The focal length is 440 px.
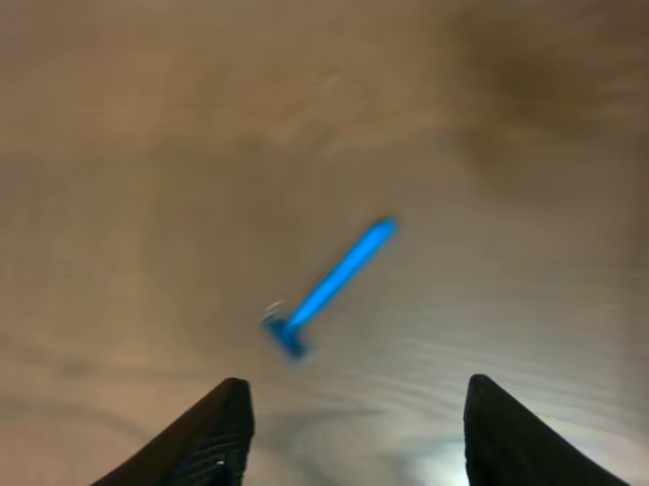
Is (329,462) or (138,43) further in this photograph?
(138,43)

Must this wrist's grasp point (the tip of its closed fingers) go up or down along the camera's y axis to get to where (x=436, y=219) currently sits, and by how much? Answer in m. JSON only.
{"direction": "up", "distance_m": 0.049}

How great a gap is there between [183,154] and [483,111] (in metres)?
0.227

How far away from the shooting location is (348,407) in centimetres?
29.8

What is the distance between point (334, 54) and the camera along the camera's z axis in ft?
0.997

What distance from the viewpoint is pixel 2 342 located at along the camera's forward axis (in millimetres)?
433

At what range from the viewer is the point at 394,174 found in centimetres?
28.7

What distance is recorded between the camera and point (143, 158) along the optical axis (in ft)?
1.207

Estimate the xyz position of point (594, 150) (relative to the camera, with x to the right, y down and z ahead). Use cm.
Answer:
(15.4, -5.3, 24.2)

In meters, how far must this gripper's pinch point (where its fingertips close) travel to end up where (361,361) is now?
0.205

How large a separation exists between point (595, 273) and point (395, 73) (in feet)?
0.572

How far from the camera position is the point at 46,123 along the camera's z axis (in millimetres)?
412

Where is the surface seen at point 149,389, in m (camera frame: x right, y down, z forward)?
(-0.143, 0.120, 0.365)

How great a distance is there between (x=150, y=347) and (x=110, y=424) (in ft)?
0.272

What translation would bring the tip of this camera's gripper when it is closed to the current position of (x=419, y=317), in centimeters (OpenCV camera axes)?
(5.7, 1.4, 18.4)

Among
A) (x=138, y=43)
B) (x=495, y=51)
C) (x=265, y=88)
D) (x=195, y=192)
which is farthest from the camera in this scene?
(x=138, y=43)

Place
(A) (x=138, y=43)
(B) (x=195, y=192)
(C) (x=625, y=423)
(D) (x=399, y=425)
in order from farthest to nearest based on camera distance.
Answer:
(A) (x=138, y=43) > (B) (x=195, y=192) > (D) (x=399, y=425) > (C) (x=625, y=423)

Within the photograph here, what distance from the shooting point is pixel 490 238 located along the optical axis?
0.263m

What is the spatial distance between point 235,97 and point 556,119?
0.222 meters

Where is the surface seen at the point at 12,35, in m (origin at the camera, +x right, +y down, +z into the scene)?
(-0.296, -0.197, 0.430)

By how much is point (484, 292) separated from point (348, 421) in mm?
128

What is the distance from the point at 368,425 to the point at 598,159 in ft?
0.716

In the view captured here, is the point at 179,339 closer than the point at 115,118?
Yes

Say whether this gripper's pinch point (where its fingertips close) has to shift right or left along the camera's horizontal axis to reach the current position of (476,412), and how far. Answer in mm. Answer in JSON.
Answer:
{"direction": "right", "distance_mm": 25}

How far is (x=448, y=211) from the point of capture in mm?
273

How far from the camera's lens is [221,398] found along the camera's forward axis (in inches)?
3.55

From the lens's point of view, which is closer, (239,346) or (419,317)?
(419,317)
